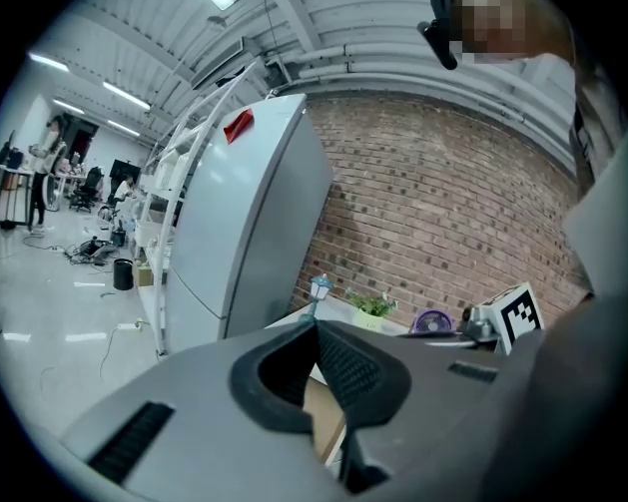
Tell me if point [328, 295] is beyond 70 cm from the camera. Yes
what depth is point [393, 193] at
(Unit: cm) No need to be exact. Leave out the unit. 82
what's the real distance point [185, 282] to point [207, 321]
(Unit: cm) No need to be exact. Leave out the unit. 20
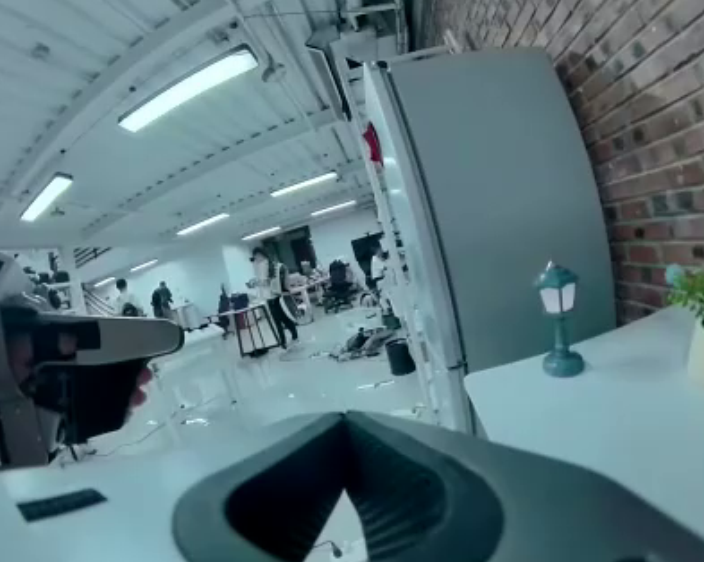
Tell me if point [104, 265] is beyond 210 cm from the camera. Yes
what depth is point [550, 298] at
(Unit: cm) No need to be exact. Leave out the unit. 38
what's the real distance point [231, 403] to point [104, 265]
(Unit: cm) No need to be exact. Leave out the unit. 380
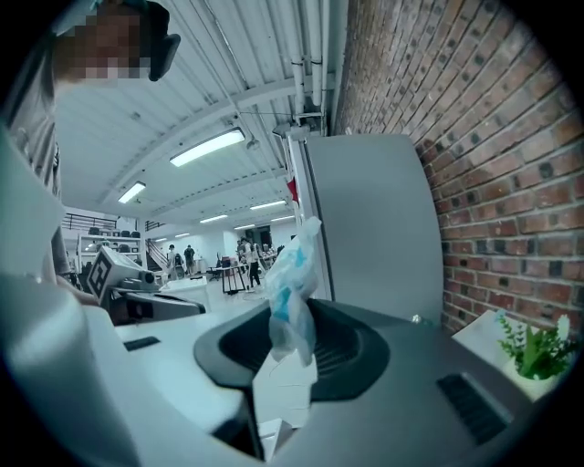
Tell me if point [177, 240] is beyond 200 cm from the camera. Yes
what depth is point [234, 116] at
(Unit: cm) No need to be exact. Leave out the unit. 146
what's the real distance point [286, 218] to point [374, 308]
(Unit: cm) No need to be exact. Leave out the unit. 348
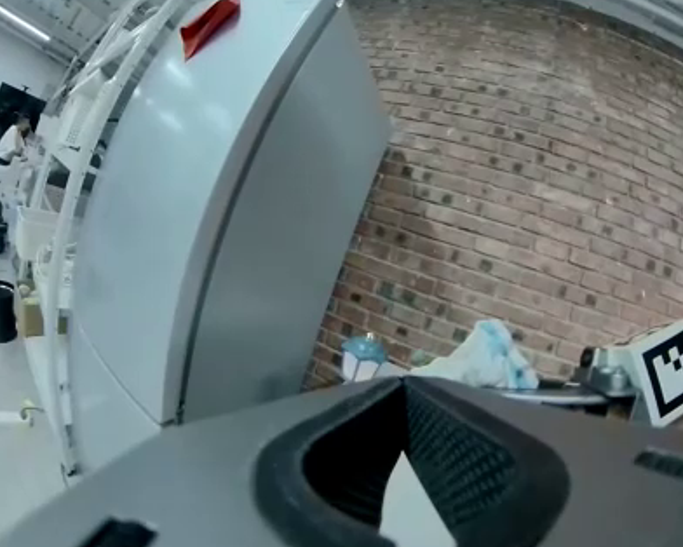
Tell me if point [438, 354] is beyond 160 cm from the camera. No
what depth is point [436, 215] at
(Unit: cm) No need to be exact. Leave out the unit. 79
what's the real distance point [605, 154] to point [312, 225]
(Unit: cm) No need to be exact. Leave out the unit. 99
